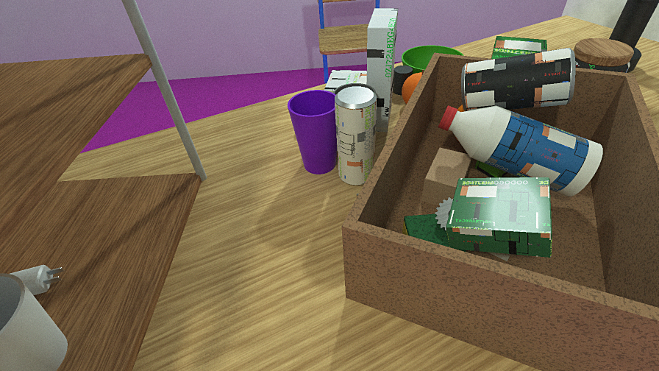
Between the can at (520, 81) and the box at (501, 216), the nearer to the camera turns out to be the box.
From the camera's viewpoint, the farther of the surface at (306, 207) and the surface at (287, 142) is the surface at (287, 142).
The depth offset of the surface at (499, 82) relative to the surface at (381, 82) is -11.5 centimeters.
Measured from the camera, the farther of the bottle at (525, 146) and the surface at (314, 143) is the surface at (314, 143).
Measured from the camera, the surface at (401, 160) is 43.8 centimeters away.
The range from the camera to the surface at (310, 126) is 46.1 centimeters.
